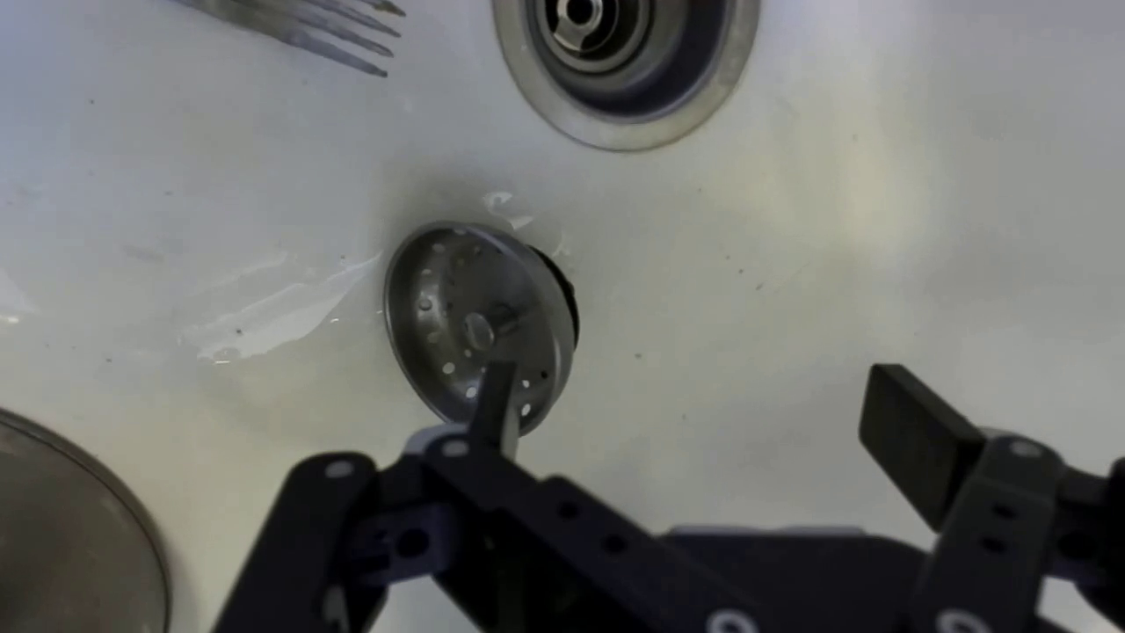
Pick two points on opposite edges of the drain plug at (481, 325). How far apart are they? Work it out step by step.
True size ≈ 7.5 cm
Edges: (383, 306), (576, 345)
Size in the image = √((576 - 383)² + (345 - 306)²) = 197 px
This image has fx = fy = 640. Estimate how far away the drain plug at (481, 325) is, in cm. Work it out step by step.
Depth = focal length × true size / size in the image = 640 × 7.5 / 197 = 24.4 cm
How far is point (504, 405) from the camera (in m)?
0.133
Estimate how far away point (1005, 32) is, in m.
0.240
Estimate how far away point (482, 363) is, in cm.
24.9
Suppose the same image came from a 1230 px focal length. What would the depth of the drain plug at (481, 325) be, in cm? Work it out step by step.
Depth = focal length × true size / size in the image = 1230 × 7.5 / 197 = 46.8 cm
